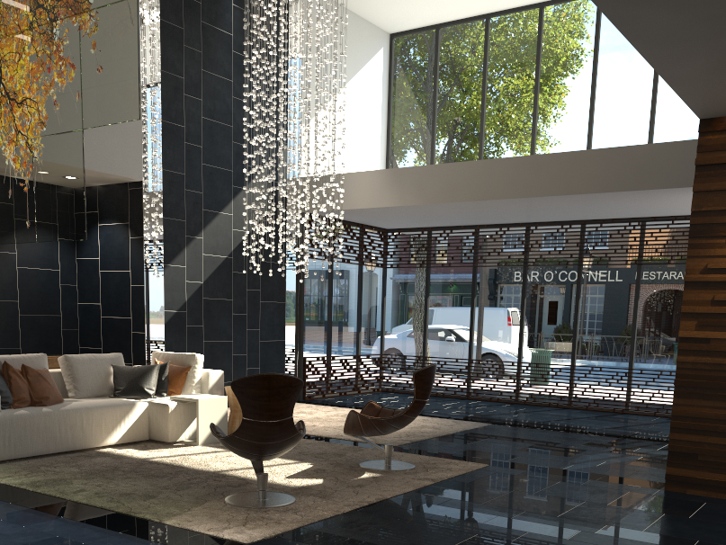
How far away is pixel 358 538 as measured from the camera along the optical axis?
14.3 feet

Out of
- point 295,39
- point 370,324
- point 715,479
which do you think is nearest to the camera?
point 715,479

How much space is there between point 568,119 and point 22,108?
9.11 meters

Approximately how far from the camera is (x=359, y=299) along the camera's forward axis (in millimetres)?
13187

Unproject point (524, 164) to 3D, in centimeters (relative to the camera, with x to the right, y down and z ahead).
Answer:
(197, -128, 1005)

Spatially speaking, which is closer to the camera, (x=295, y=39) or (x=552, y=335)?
(x=295, y=39)

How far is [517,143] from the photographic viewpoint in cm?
1265

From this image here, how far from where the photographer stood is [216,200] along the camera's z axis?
10.6 metres

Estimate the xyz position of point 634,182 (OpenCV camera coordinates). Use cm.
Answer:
(309, -99, 927)

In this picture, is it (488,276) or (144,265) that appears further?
(488,276)

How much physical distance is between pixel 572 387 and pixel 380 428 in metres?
6.10

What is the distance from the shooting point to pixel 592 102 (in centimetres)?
1202

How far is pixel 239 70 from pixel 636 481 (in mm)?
7497

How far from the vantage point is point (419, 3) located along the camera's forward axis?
12.8 m

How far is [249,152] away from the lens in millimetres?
11131

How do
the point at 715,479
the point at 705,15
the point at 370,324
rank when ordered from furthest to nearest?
the point at 370,324 → the point at 715,479 → the point at 705,15

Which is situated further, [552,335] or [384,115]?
[384,115]

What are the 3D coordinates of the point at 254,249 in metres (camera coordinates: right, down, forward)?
(-1.35, -0.26, 9.91)

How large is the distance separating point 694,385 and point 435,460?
7.54ft

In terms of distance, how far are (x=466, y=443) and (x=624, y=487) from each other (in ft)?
7.45

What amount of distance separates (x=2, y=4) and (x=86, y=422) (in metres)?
3.54

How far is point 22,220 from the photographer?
15.3 feet

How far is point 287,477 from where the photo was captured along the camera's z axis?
6024 millimetres
